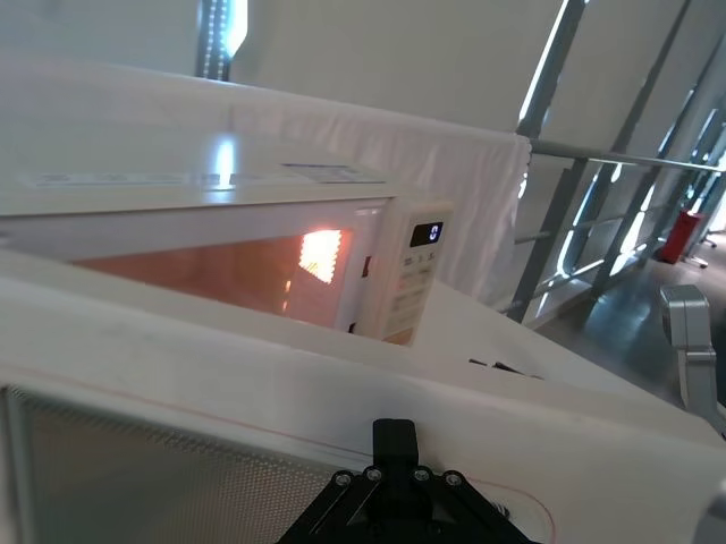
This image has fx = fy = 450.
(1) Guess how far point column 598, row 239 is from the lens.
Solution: 2.98 m
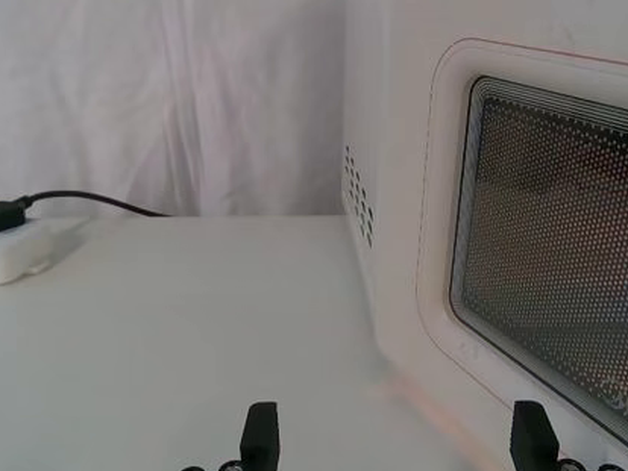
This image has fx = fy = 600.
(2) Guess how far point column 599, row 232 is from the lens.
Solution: 0.22 m
